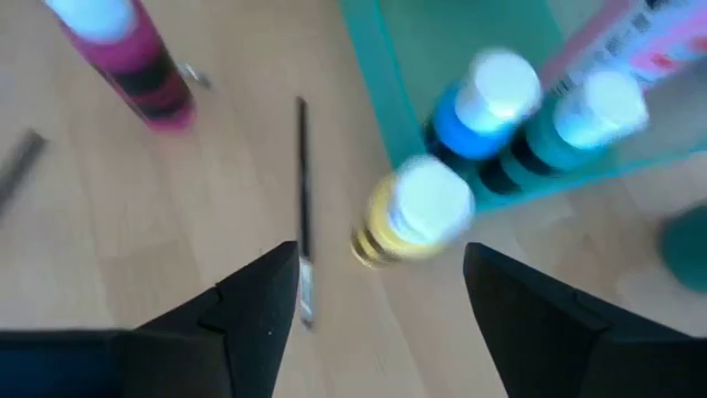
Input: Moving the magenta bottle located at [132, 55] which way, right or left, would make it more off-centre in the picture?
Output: left
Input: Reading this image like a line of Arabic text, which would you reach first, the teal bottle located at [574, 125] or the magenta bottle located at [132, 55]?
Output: the teal bottle
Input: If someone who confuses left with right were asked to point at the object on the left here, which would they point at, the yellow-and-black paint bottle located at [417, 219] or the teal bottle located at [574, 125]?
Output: the teal bottle
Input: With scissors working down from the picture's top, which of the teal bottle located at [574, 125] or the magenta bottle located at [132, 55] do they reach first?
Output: the magenta bottle
